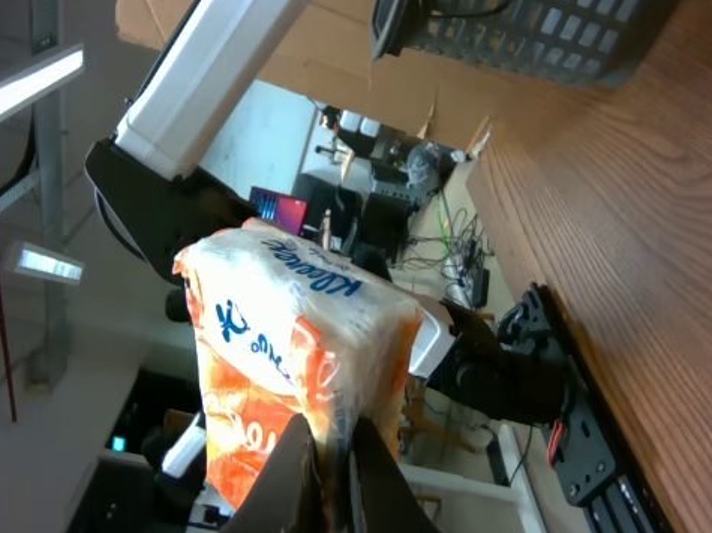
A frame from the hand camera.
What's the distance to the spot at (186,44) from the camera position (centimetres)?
30.7 centimetres

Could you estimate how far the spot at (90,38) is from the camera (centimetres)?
325.9 centimetres

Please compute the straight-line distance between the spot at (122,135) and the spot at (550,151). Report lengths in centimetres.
57.0 centimetres

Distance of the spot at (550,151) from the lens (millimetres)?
687 millimetres

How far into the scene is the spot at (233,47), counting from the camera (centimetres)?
31.3 centimetres

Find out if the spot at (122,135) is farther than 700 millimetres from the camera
no

